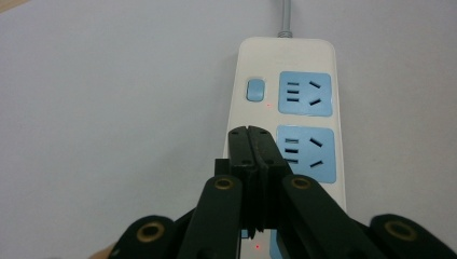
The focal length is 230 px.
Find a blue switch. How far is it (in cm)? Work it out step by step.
Position in the image: (255, 83)
Edges: (247, 90), (264, 90)
Size in pixels = 264 - 247 = 17 px
Actual size ≈ 1.2 cm
Distance from the camera = focal length * actual size / size in pixels = 230 * 1.2 / 17 = 16.2 cm
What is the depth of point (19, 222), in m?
0.164
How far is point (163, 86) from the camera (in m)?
0.204
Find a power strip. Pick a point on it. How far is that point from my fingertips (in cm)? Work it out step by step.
Where the fingertips would meet: at (248, 145), depth ≈ 11.4 cm
Power strip: at (285, 97), depth ≈ 15.5 cm
Forward = object depth - fingertip depth = 15.5 - 11.4 = 4.1 cm
Right of the fingertips ≈ 2.8 cm
Down from the fingertips ≈ -2.9 cm
Straight-line distance = sqrt(forward^2 + right^2 + down^2) = sqrt(4.1^2 + 2.8^2 + (-2.9)^2) = 5.7 cm
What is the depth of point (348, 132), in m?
0.172
